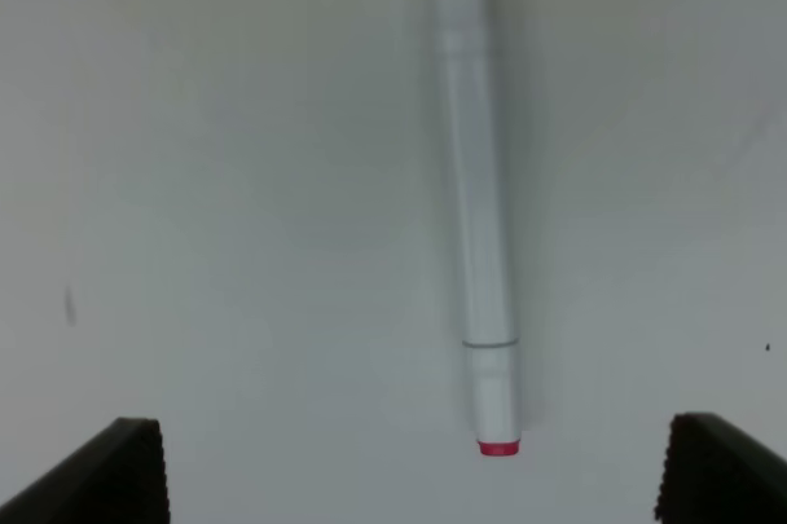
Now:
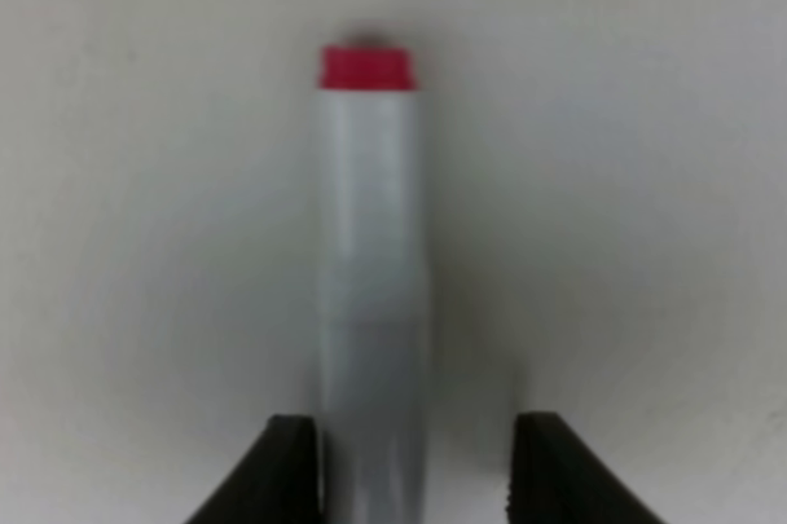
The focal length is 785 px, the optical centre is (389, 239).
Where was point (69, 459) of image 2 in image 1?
[312, 146]
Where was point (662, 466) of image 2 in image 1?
[672, 147]
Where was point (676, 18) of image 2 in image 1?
out of view
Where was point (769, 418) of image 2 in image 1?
[741, 112]
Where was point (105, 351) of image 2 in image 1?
[335, 75]
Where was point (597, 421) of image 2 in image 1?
[630, 118]
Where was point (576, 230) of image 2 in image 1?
out of view
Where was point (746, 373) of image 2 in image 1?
[725, 82]
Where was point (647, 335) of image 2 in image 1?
[662, 58]
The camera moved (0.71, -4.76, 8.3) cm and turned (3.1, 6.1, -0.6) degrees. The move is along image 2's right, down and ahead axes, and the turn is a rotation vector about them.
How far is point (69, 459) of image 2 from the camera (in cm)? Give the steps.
In image 1: (312, 146)
Lens distortion: small
Without the rotation = (312, 146) rotated by (-3.1, -6.1, 0.6) degrees = (228, 186)
Shift in y = 186 - 459 = -273 px
Pixels from centre = 186 - 239 = -53 px
Depth = (focal length * move down - pixels from centre * move ahead) / shift = (785 * (-4.76) - (-53) * 8.3) / (-273) = (-3736.6 - (-439.9)) / (-273) = -3296.7 / (-273) = 12.1 cm
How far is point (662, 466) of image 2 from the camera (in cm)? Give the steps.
In image 1: (672, 147)
Lens distortion: small
Without the rotation = (672, 147) rotated by (-3.1, -6.1, 0.6) degrees = (580, 195)
Shift in y = 195 - 466 = -271 px
Pixels from centre = 195 - 239 = -44 px
Depth = (focal length * move down - pixels from centre * move ahead) / shift = (785 * (-4.76) - (-44) * 8.3) / (-271) = (-3736.6 - (-365.2)) / (-271) = -3371.4 / (-271) = 12.4 cm
